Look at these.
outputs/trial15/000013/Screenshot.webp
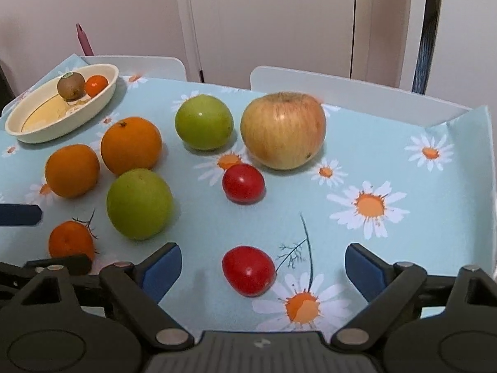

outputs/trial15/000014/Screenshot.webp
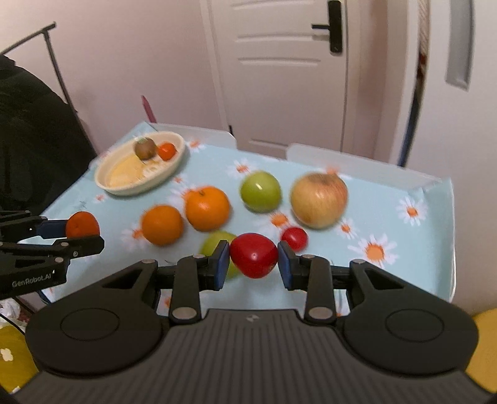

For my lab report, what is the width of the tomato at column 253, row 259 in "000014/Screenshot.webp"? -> Approximately 2.9 cm.
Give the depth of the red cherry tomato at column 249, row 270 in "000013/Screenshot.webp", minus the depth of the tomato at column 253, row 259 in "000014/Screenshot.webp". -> 5.5 cm.
